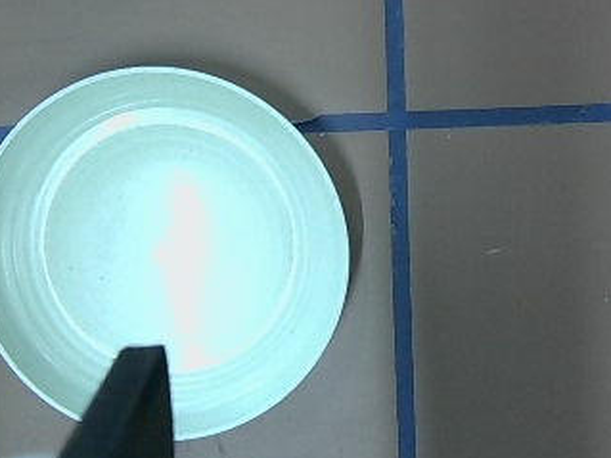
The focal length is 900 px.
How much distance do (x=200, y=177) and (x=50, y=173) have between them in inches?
3.13

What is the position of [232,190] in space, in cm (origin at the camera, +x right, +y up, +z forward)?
(-3.9, 2.1, 48.8)

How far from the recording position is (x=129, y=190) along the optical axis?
1.618 ft

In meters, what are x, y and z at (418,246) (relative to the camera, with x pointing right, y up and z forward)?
(0.062, -0.009, 0.491)

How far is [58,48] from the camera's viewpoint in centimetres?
48.7

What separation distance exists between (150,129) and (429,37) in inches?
6.20

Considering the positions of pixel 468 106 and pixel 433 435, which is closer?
pixel 468 106

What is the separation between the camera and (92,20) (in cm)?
48.2

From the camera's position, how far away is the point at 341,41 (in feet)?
1.55

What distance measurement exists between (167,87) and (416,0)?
13.9 centimetres

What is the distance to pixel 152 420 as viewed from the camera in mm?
139

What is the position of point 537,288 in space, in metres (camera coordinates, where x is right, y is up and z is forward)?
(0.127, -0.033, 0.490)

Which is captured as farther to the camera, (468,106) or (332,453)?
(332,453)

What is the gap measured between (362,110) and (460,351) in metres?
0.14

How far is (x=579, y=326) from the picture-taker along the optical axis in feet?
1.61

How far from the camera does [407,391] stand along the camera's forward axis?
19.98 inches

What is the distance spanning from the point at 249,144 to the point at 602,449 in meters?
0.26

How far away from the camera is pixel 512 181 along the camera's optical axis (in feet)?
1.57

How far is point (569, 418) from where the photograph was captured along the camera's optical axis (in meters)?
0.50

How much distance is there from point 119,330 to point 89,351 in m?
0.02
